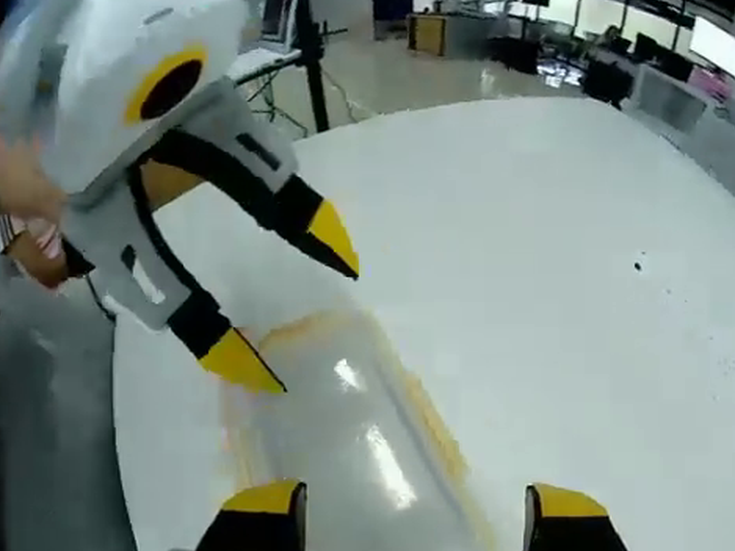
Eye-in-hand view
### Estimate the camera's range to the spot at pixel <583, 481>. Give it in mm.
about 164 mm

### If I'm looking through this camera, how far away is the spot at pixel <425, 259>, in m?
about 0.323 m

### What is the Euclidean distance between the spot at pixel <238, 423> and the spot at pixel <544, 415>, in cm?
about 24.3 cm

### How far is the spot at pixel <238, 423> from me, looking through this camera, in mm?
about 236 mm

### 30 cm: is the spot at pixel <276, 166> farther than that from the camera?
nope

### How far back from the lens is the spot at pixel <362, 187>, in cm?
about 42.0 cm

